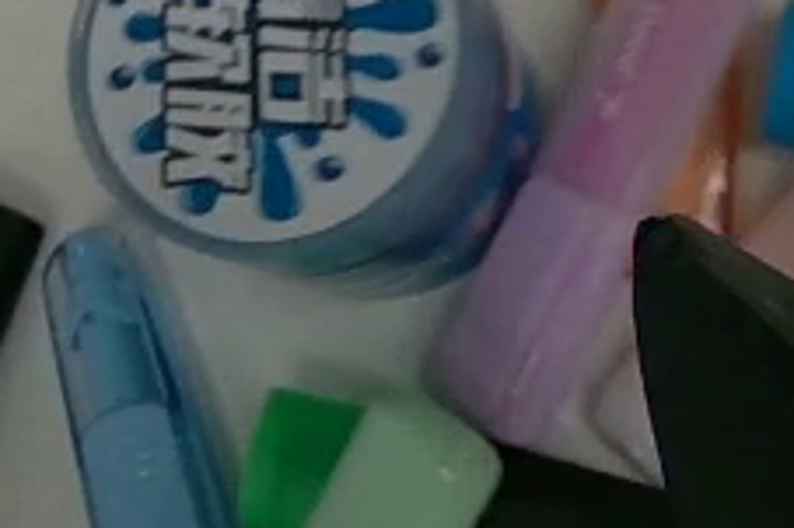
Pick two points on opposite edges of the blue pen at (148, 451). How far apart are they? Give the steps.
True span: about 2.7 cm
Edge pixels: (78, 468), (218, 436)
Span in the image = sqrt((218 - 78)^2 + (468 - 436)^2) = 144 px
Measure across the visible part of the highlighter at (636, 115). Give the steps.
True span: about 2.1 cm
Edge pixels: (572, 84), (688, 141)
Span in the image = sqrt((688 - 572)^2 + (141 - 84)^2) = 129 px
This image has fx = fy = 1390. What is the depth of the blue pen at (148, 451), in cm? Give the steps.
Depth = focal length * true span / span in the image = 1390 * 2.7 / 144 = 26.1 cm
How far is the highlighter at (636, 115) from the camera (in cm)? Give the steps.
Depth = focal length * true span / span in the image = 1390 * 2.1 / 129 = 22.6 cm
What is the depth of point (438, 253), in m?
0.230
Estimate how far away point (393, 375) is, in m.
0.258
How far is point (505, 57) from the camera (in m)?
0.225
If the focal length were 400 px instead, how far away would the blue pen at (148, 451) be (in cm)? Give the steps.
Depth = focal length * true span / span in the image = 400 * 2.7 / 144 = 7.5 cm
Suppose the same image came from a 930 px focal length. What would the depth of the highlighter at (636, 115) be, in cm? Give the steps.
Depth = focal length * true span / span in the image = 930 * 2.1 / 129 = 15.1 cm
